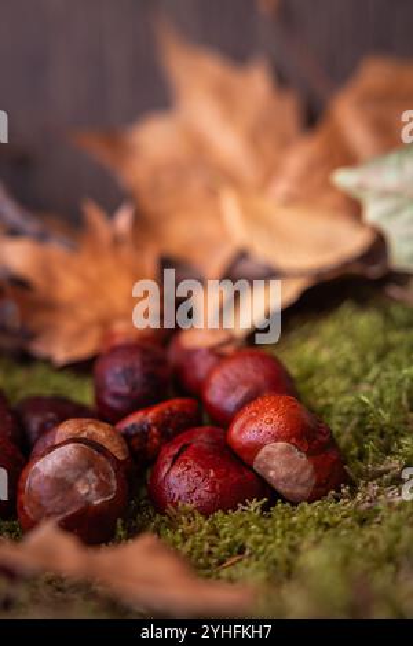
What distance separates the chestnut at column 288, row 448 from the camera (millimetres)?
About 312 millimetres.

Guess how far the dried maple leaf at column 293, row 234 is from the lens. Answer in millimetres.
About 439 millimetres.

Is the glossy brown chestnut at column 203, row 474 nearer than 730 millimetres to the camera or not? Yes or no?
Yes.

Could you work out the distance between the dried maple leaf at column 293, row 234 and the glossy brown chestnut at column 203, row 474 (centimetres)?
About 15.2 centimetres.

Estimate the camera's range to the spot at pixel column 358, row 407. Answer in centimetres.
About 34.7 centimetres.

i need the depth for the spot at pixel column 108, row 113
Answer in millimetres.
About 537 millimetres.

